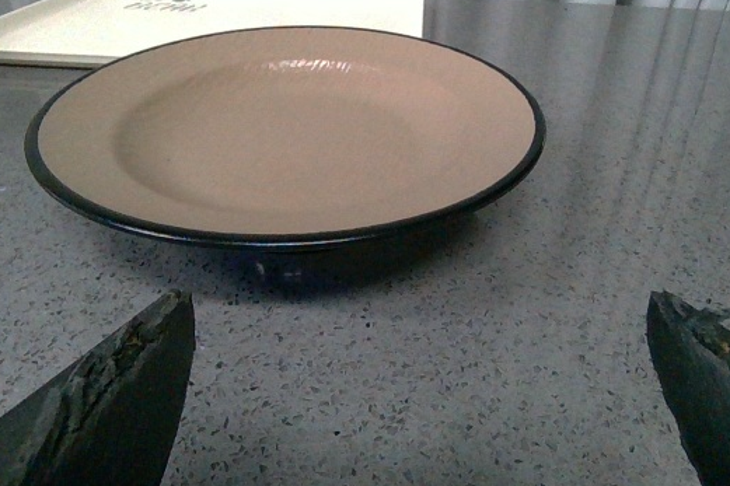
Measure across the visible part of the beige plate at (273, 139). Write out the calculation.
Actual size ≈ 20.6 cm
Opposite edges: (27, 137), (542, 137)
Apparent size = 542 - 27 = 515 px
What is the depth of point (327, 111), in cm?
31.7
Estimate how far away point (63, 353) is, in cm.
18.8
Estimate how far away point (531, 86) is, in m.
0.420
